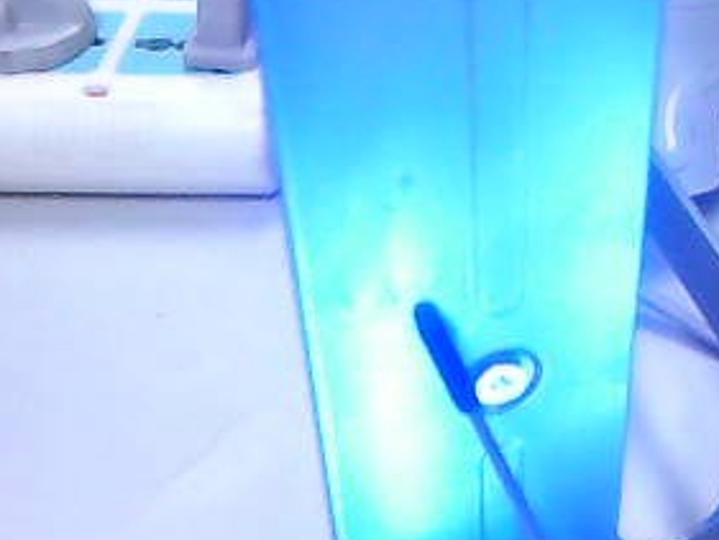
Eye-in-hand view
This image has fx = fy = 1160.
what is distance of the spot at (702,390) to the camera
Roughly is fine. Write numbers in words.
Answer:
Twenty-seven centimetres.
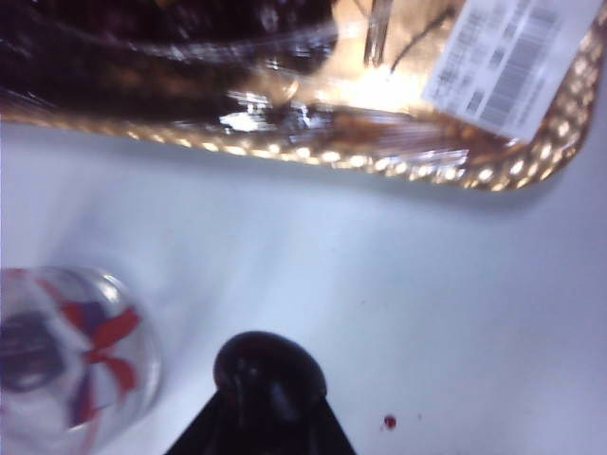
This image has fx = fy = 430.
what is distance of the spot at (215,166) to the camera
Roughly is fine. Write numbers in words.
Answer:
Seventeen centimetres.
